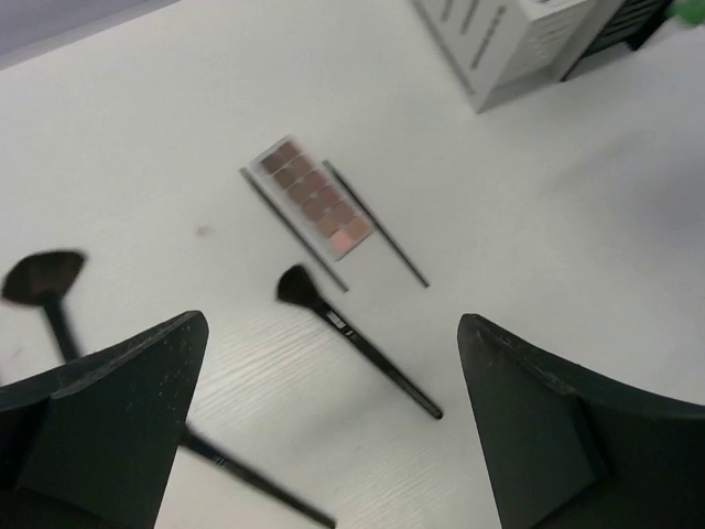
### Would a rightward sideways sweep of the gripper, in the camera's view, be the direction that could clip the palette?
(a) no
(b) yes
(a)

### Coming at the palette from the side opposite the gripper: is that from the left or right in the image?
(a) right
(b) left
(b)

